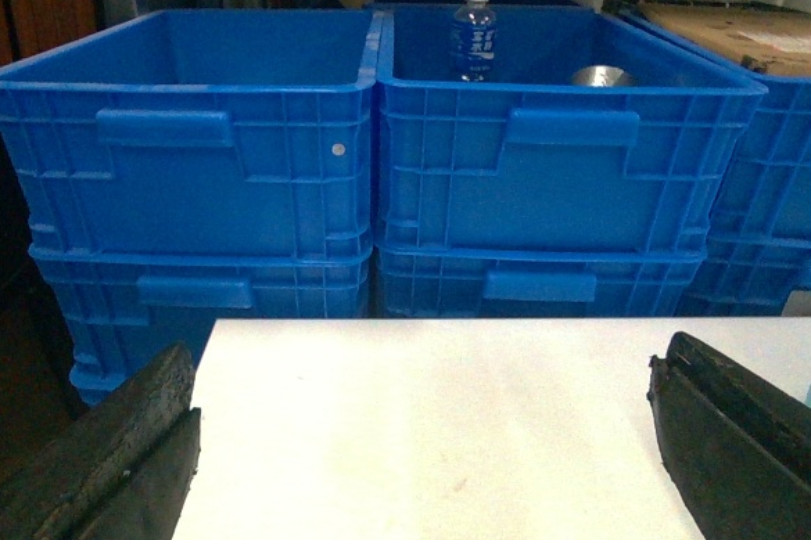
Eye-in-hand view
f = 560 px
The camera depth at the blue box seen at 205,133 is 41.8 cm.
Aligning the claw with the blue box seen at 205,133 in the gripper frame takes 13.5 cm left and 7.6 cm down.
